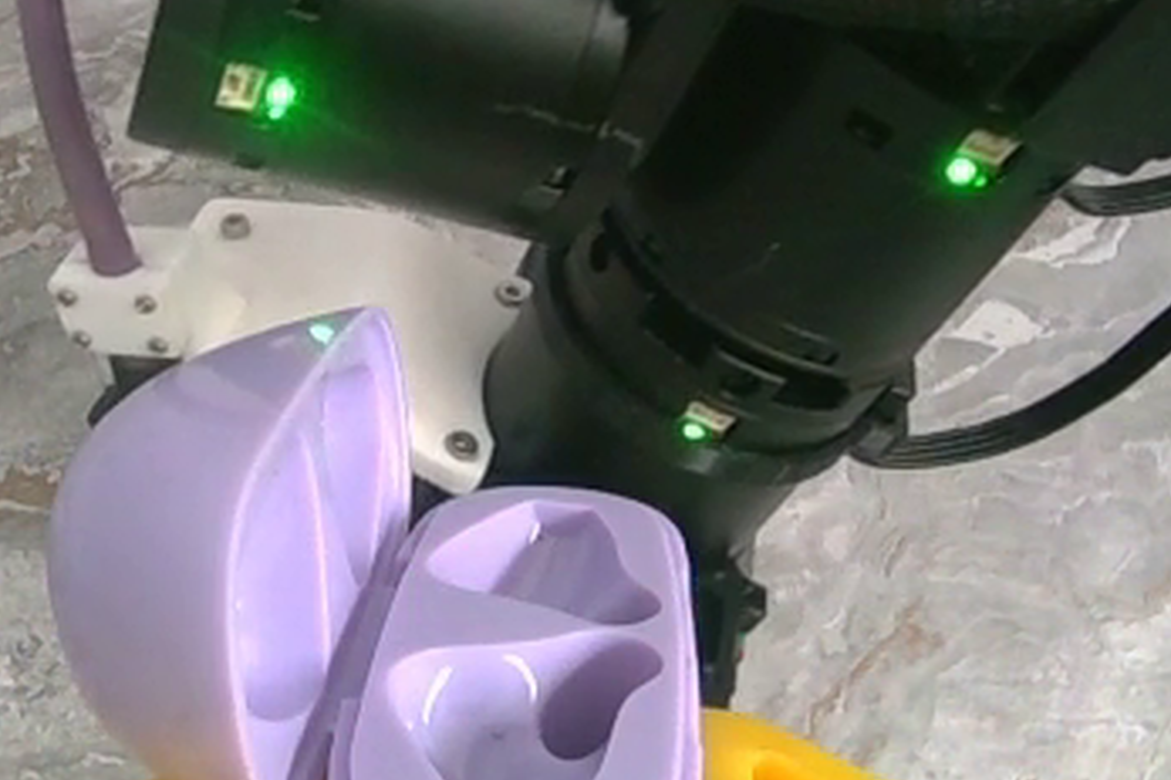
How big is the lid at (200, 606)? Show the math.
Real span: about 2.9 cm
Edge pixels: (148, 765), (294, 326)
Span in pixels = sqrt((294 - 148)^2 + (765 - 326)^2) = 463 px
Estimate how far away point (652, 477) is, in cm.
20.8
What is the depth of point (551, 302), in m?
0.209
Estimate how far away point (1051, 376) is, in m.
0.450
